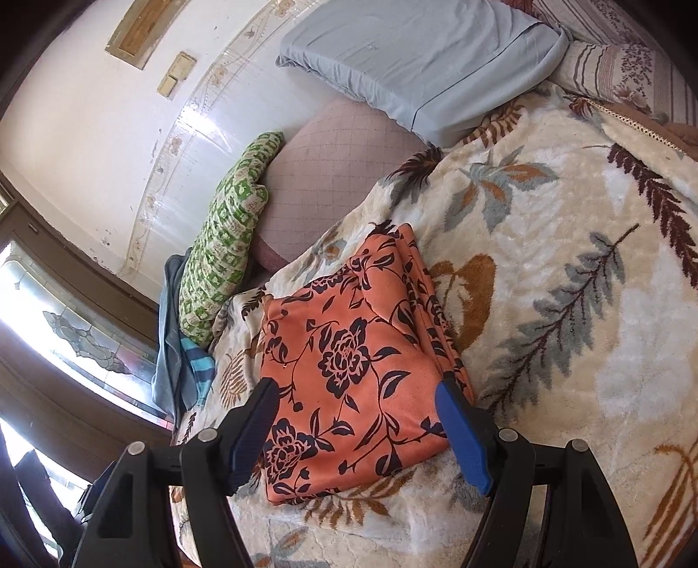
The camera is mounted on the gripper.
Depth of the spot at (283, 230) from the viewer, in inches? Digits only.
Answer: 24
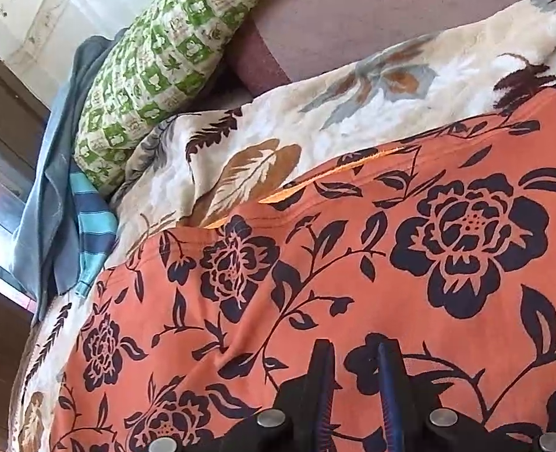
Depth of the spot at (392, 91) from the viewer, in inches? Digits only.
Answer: 12
